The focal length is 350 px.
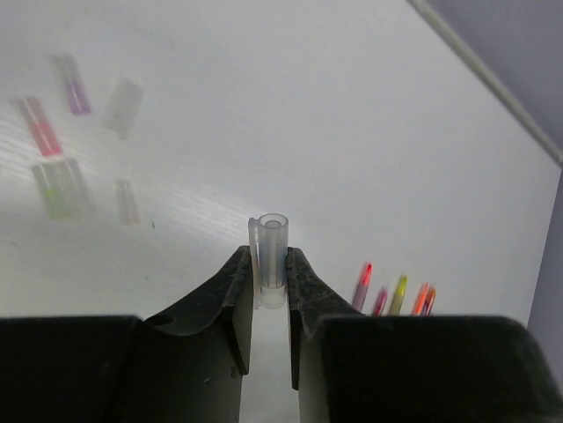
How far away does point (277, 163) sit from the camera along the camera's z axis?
1.110 feet

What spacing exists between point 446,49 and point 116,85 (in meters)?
0.43

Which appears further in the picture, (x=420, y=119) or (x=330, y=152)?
(x=420, y=119)

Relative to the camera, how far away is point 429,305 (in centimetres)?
47.3

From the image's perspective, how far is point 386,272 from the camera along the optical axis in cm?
42.9

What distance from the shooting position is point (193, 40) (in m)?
0.29

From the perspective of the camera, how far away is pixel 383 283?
1.402 feet

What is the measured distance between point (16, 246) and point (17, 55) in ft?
0.42

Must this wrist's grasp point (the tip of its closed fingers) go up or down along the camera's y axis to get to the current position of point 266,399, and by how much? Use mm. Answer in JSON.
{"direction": "down", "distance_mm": 169}

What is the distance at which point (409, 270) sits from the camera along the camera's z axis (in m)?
0.45

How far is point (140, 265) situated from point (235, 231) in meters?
0.09

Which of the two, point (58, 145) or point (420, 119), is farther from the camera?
point (420, 119)

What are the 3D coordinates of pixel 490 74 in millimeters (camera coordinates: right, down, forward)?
(323, -222, 532)

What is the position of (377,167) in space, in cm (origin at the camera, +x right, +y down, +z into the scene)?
(11.2, -5.8, 41.1)

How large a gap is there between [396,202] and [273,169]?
18.1 cm

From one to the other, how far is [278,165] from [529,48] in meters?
0.41

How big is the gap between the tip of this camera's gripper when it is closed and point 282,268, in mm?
13

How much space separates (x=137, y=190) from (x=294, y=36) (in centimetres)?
21.4

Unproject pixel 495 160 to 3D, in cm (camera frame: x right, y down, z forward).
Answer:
(34.2, -9.0, 55.1)

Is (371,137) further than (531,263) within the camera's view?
No

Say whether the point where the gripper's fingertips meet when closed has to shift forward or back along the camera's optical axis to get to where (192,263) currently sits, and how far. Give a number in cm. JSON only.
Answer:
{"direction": "forward", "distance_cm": 14.9}

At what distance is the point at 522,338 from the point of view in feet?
0.11

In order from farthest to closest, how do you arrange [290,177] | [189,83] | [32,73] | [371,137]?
[371,137]
[290,177]
[189,83]
[32,73]

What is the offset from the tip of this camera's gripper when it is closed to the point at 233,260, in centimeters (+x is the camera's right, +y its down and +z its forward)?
(-1.2, 0.0, -2.4)

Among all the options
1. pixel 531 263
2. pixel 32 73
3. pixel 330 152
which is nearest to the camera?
pixel 32 73

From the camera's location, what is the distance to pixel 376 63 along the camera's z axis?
1.320ft

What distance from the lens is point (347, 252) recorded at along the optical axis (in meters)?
0.39
